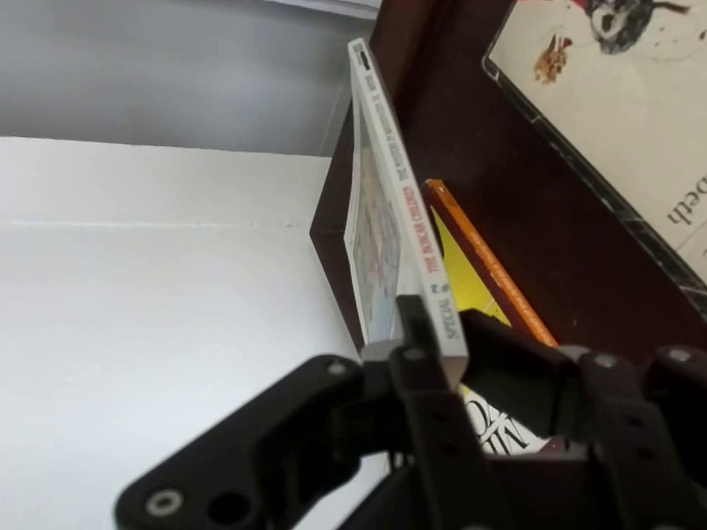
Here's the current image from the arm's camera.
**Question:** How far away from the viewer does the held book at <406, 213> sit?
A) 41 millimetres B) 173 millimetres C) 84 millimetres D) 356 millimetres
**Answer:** B) 173 millimetres

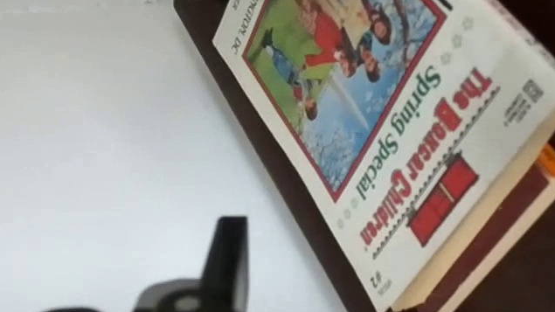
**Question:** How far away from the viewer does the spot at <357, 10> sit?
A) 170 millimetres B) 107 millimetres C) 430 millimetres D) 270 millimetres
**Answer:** D) 270 millimetres

